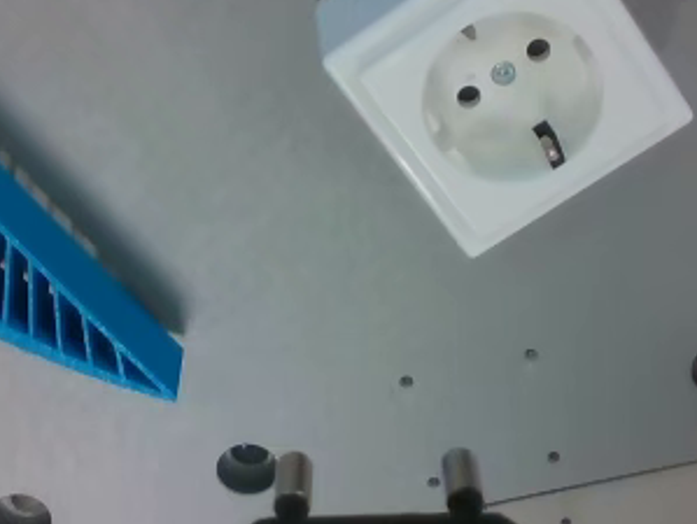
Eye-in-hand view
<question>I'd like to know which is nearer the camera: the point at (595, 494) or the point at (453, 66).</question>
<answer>The point at (453, 66).</answer>
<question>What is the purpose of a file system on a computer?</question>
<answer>A file system organises how data is stored on and retrieved from a storage device.</answer>
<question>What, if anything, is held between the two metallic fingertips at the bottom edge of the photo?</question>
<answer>Nothing</answer>
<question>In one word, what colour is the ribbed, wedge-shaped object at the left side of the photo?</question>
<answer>Blue</answer>
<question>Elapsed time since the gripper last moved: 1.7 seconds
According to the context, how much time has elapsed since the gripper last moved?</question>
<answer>The elapsed time since the gripper last moved is 1.7 seconds.</answer>
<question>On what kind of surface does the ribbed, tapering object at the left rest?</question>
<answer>On a grey, flat surface</answer>
